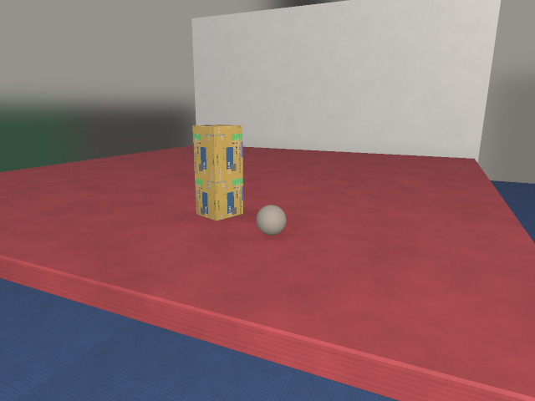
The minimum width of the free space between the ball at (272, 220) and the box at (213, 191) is 78 mm.
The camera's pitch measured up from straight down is 76°.
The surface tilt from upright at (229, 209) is 0°.
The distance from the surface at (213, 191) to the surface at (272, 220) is 118 mm.
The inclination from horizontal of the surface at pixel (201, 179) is 90°.
